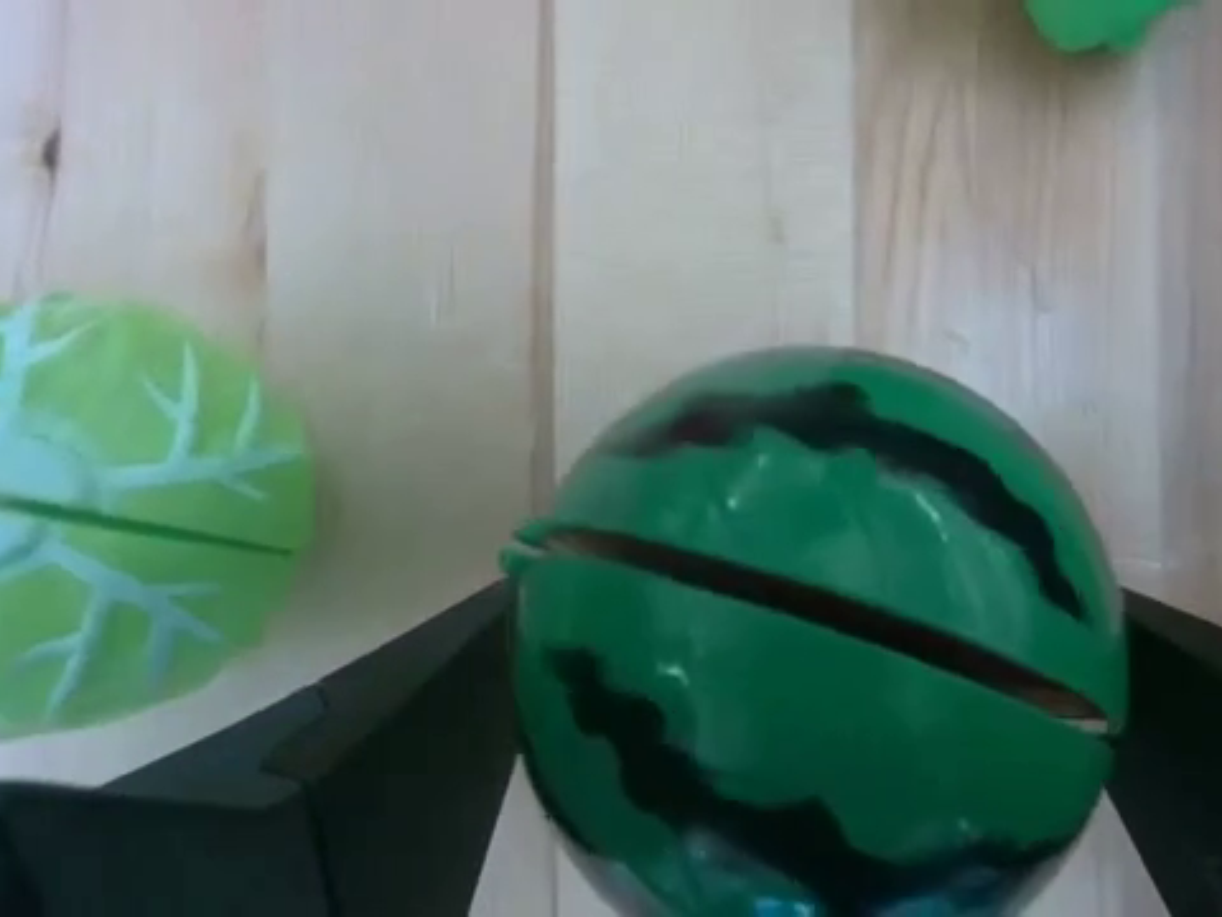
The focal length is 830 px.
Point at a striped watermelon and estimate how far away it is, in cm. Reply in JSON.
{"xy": [808, 635], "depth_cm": 6.5}
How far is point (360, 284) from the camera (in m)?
0.12
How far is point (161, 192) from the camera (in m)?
0.12
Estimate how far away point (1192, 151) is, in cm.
11.5
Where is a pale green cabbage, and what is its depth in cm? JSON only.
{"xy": [75, 510], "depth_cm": 8.0}
